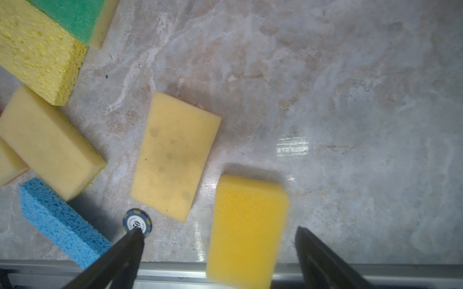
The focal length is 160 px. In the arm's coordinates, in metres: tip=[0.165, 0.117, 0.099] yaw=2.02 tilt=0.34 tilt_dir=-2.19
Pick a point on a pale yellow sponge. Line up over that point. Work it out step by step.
Pale yellow sponge: pixel (251, 207)
Where the gripper would land: (228, 186)
Gap right in the image ≈ 0.022 m
Gap up in the image ≈ -0.018 m
Image right, in the arm's axes = (cos(yaw), sin(yaw)) = (cos(2.02), sin(2.02)) = (-0.434, 0.901)
Image up, in the arm's axes = (-sin(yaw), cos(yaw)) = (-0.901, -0.434)
Move = gap right * image right + gap up * image up = 0.022 * (-0.434, 0.901) + (-0.018) * (-0.901, -0.434) = (0.007, 0.028) m
New position = tip + move = (0.165, 0.117) + (0.007, 0.028) = (0.172, 0.145) m
Distance to move = sqrt(0.007^2 + 0.028^2) = 0.029 m
Lined up to begin with (within 0.02 m)? 0.029 >= 0.02, so no
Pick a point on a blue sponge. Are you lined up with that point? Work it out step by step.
Blue sponge: pixel (47, 212)
Where the gripper would land: (228, 186)
Gap right in the image ≈ -0.211 m
Gap up in the image ≈ -0.041 m
Image right, in the arm's axes = (cos(yaw), sin(yaw)) = (cos(2.02), sin(2.02)) = (-0.434, 0.901)
Image up, in the arm's axes = (-sin(yaw), cos(yaw)) = (-0.901, -0.434)
Move = gap right * image right + gap up * image up = -0.211 * (-0.434, 0.901) + (-0.041) * (-0.901, -0.434) = (0.129, -0.172) m
New position = tip + move = (0.165, 0.117) + (0.129, -0.172) = (0.294, -0.055) m
Distance to move = sqrt(0.129^2 + (-0.172)^2) = 0.215 m
Lined up (within 0.02 m)? 0.215 >= 0.02, so no
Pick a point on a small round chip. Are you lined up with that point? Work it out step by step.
Small round chip: pixel (135, 219)
Where the gripper would land: (228, 186)
Gap right in the image ≈ -0.122 m
Gap up in the image ≈ -0.060 m
Image right, in the arm's axes = (cos(yaw), sin(yaw)) = (cos(2.02), sin(2.02)) = (-0.434, 0.901)
Image up, in the arm's axes = (-sin(yaw), cos(yaw)) = (-0.901, -0.434)
Move = gap right * image right + gap up * image up = -0.122 * (-0.434, 0.901) + (-0.060) * (-0.901, -0.434) = (0.107, -0.084) m
New position = tip + move = (0.165, 0.117) + (0.107, -0.084) = (0.272, 0.033) m
Distance to move = sqrt(0.107^2 + (-0.084)^2) = 0.136 m
Lined up (within 0.02 m)? 0.136 >= 0.02, so no
